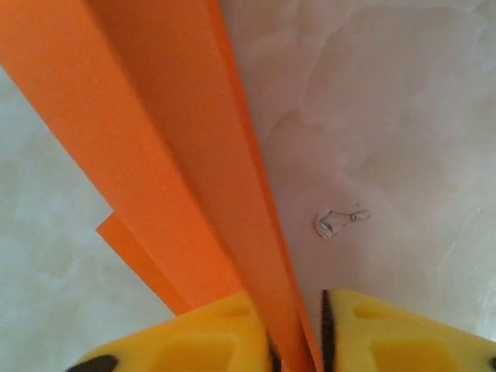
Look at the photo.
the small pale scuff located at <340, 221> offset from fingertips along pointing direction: 2.9 cm
